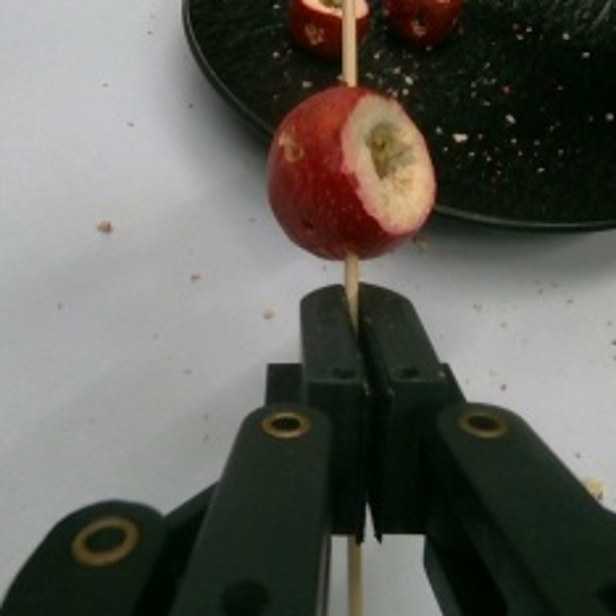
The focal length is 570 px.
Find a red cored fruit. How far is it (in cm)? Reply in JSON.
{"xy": [351, 175], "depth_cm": 8.1}
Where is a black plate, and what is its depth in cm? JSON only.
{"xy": [564, 98], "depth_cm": 22.3}
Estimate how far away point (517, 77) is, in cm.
22.9
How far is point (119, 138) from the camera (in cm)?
19.4
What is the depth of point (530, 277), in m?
0.18
